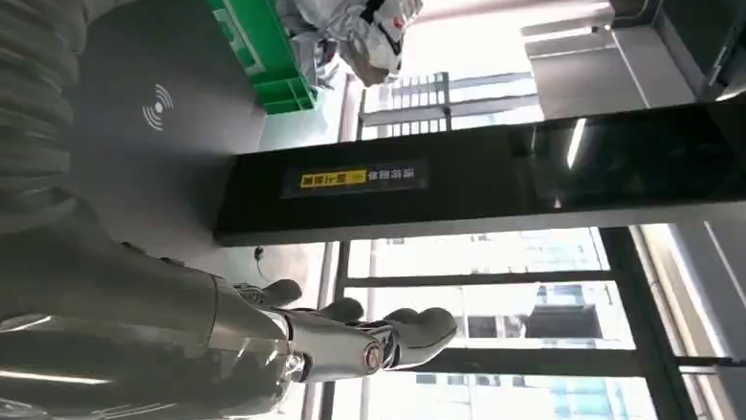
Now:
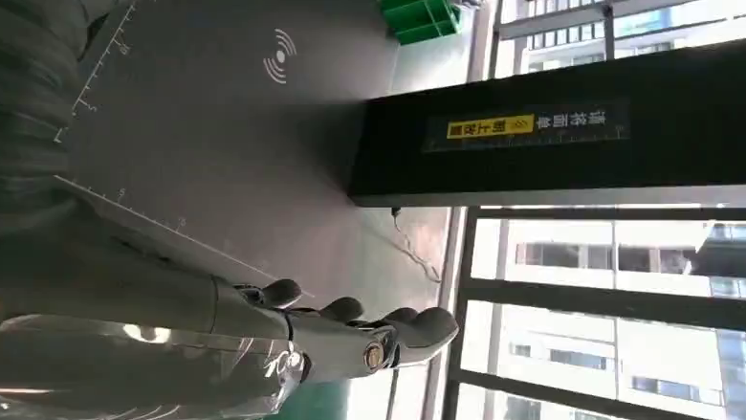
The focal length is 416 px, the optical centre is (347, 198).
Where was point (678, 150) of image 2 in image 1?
[457, 195]
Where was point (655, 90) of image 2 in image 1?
[444, 155]
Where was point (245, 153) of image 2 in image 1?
[119, 184]
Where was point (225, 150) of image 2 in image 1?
[101, 178]
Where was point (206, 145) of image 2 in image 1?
[83, 171]
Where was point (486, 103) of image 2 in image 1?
[332, 160]
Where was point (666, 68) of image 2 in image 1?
[450, 141]
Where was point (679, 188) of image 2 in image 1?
[458, 221]
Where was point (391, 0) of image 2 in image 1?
[260, 77]
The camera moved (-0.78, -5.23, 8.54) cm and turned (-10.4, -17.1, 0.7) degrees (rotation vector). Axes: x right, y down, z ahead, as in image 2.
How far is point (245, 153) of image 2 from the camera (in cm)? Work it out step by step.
Match in image 1: (119, 184)
Lens distortion: small
Without the rotation = (119, 184) rotated by (10.4, 17.1, -0.7) degrees = (258, 114)
Disparity in y = 114 - 153 = -39 px
Pixels from centre = 114 - 198 = -84 px
Depth = (focal length * move down - pixels from centre * move ahead) / disparity = (416 * (-5.23) - (-84) * 8.54) / (-39) = (-2175.68 - (-717.36)) / (-39) = -1458.32 / (-39) = 37.4 cm
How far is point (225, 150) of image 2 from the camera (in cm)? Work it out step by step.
Match in image 1: (101, 178)
Lens distortion: small
Without the rotation = (101, 178) rotated by (10.4, 17.1, -0.7) degrees = (243, 109)
Disparity in y = 109 - 150 = -41 px
Pixels from centre = 109 - 198 = -89 px
Depth = (focal length * move down - pixels from centre * move ahead) / disparity = (416 * (-5.23) - (-89) * 8.54) / (-41) = (-2175.68 - (-760.06)) / (-41) = -1415.62 / (-41) = 34.5 cm
